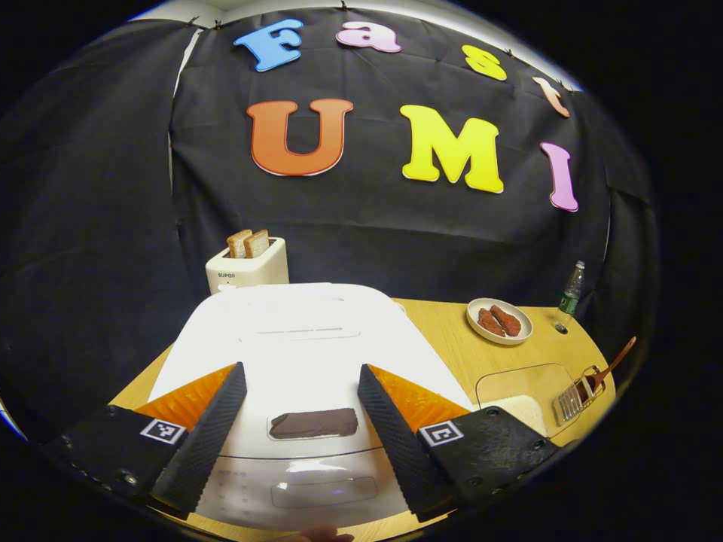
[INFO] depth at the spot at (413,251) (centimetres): 69.1
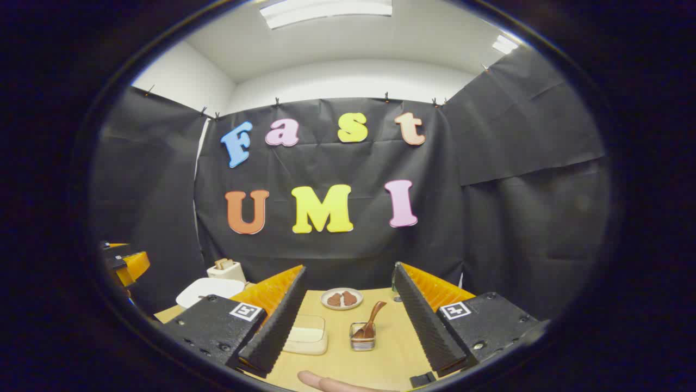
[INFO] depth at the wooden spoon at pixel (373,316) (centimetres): 42.6
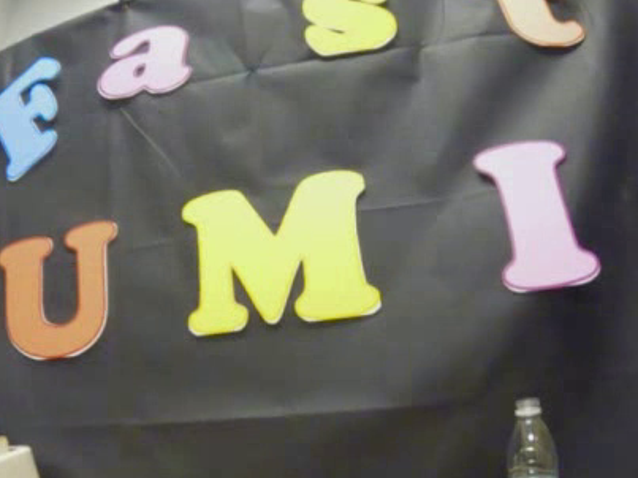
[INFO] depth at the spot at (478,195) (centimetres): 86.4
